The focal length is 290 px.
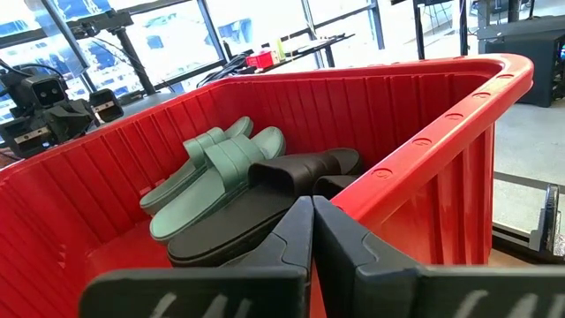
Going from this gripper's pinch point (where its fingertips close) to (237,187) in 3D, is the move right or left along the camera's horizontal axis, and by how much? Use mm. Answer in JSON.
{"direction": "left", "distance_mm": 86}

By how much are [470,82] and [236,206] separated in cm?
25.2

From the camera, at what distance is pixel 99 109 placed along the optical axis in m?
0.534

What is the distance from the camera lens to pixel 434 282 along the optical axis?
35 millimetres

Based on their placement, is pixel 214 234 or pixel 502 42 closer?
pixel 214 234

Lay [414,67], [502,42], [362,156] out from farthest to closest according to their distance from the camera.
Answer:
[502,42] → [362,156] → [414,67]

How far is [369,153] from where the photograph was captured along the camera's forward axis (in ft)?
1.209

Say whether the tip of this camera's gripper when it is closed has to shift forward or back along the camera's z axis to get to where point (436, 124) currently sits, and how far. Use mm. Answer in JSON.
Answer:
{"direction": "forward", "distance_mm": 57}

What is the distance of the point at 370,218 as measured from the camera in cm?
12.1

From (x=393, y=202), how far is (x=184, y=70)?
4.221 m

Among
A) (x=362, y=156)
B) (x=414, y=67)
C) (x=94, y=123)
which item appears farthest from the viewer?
(x=94, y=123)

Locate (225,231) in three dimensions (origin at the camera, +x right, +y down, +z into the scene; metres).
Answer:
(-0.062, 0.072, 0.288)

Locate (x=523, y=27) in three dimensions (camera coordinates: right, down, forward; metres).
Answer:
(1.951, -1.093, 2.339)

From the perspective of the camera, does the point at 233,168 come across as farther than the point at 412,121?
Yes

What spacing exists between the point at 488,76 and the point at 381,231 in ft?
0.569

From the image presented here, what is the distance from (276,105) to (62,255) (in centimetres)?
39.5

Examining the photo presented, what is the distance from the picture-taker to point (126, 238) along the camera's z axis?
509 millimetres

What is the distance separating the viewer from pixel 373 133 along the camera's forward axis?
349mm

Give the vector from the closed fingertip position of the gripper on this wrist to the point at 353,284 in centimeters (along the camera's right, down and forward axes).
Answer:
(0.4, 0.8, -4.9)

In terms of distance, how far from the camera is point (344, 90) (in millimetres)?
357

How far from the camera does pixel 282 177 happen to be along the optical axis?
0.336 metres

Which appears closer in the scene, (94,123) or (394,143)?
(394,143)

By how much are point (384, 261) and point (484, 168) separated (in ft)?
0.626

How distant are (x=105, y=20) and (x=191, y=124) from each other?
3.593 ft

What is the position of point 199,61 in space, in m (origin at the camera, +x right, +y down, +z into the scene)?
(-1.210, -1.374, 3.964)

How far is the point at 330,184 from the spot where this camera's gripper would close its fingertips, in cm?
17.2

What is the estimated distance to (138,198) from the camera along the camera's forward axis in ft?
1.738
